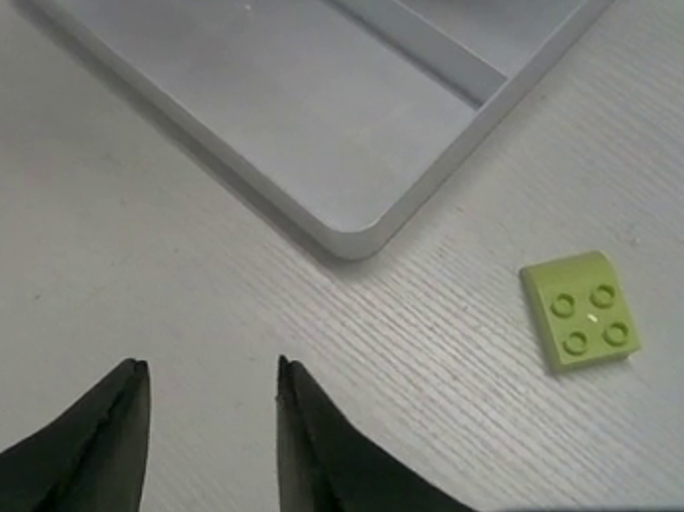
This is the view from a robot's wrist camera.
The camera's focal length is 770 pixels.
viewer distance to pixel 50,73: 40.0 centimeters
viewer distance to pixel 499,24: 38.8 centimeters
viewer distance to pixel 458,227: 35.8 centimeters
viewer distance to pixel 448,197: 36.3 centimeters
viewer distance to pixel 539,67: 36.2 centimeters
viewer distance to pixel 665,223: 35.4 centimeters
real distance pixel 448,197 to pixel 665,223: 9.3 centimeters
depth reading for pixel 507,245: 35.5 centimeters
